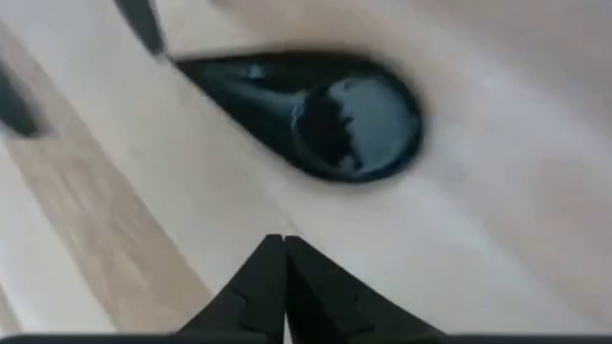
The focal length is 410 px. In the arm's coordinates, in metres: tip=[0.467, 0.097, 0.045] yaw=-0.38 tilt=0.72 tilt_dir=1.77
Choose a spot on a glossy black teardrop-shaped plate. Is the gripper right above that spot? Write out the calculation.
Glossy black teardrop-shaped plate: at (326, 114)
Spot straight below the gripper: (329, 257)
Offset right in the image ≈ 0.001 m
Offset up in the image ≈ 0.055 m
Image right, in the arm's axes = (cos(yaw), sin(yaw)) = (cos(-0.38), sin(-0.38)) = (0.929, -0.371)
Image up, in the arm's axes = (-sin(yaw), cos(yaw)) = (0.371, 0.929)
Move = offset right × image right + offset up × image up = 0.001 × (0.929, -0.371) + 0.055 × (0.371, 0.929) = (0.021, 0.051) m
Target = tip + move = (0.467, 0.097) + (0.021, 0.051) = (0.488, 0.148) m
Distance to move = √(0.021² + 0.051²) = 0.055 m
Lined up (within 0.02 m)? 0.055 ≥ 0.02, so no
